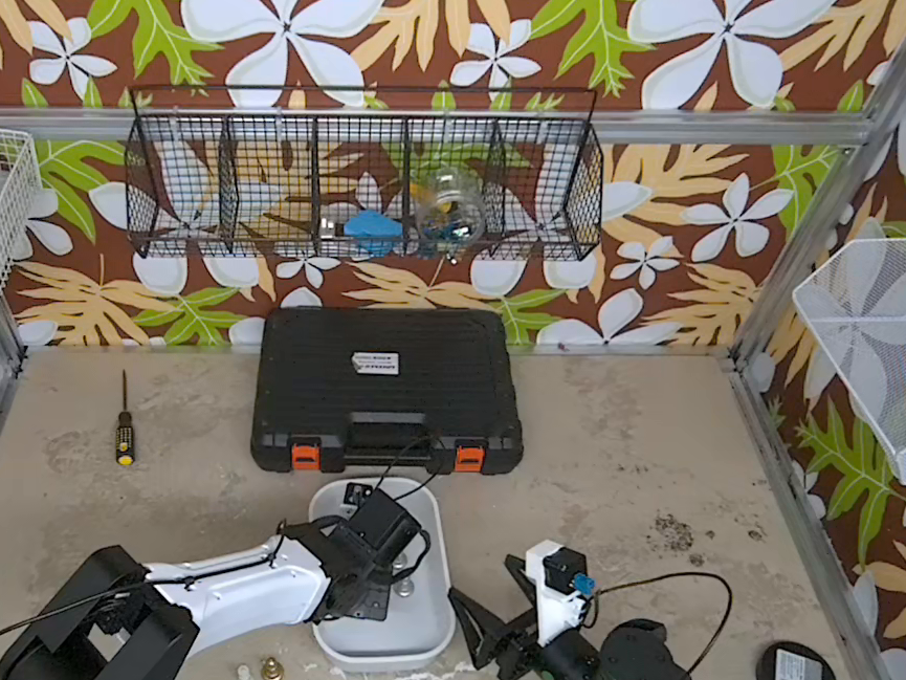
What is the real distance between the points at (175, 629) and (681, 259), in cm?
97.3
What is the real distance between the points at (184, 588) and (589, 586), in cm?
34.9
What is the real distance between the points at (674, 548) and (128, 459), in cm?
74.8
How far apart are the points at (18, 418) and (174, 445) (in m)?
0.25
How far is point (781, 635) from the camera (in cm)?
93.6
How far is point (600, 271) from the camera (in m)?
1.16
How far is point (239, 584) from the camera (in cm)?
57.6
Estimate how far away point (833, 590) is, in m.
1.02
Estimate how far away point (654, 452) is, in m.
1.11
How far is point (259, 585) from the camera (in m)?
0.59
